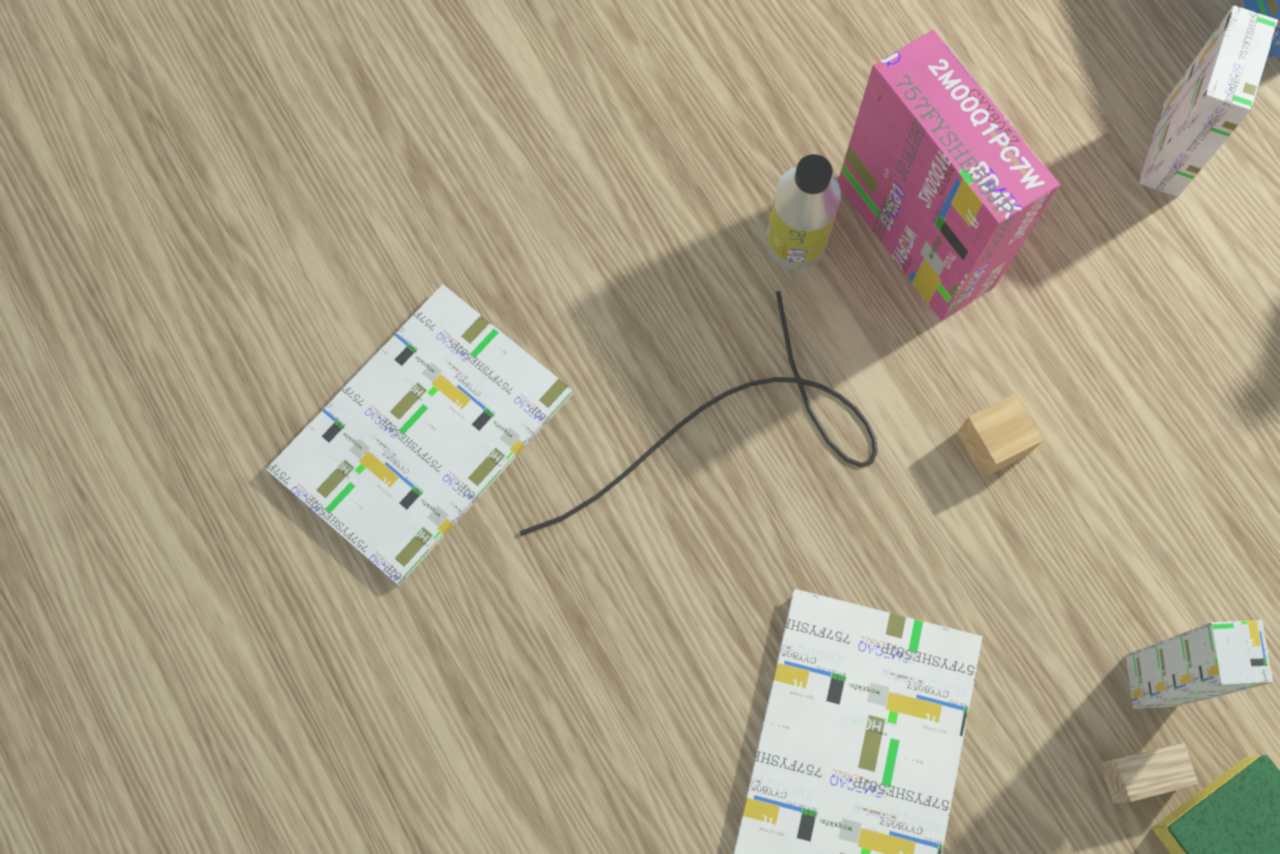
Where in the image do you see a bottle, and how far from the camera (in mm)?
[803,213], 1161 mm

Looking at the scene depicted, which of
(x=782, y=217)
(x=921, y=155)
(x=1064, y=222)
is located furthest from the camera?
(x=1064, y=222)

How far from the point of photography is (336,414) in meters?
1.209

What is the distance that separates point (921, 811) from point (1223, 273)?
1.838 feet

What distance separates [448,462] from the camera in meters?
1.197

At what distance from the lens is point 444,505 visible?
1.186 meters

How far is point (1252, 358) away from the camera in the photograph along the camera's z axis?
1.238 meters

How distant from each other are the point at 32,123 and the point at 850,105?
0.767 m

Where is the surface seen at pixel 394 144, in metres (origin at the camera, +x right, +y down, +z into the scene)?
(-0.229, -0.263, 1.298)

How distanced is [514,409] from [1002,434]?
41.6cm

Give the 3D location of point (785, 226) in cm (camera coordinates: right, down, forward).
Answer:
(12.4, -17.1, 118.9)

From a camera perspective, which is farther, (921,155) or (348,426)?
(348,426)

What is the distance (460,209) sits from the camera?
127.9cm

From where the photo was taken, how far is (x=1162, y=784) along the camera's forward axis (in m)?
1.093

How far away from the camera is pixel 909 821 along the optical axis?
1.110 meters

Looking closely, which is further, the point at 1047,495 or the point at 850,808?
the point at 1047,495

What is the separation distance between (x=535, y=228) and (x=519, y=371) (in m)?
0.143

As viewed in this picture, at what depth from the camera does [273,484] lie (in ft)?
3.951
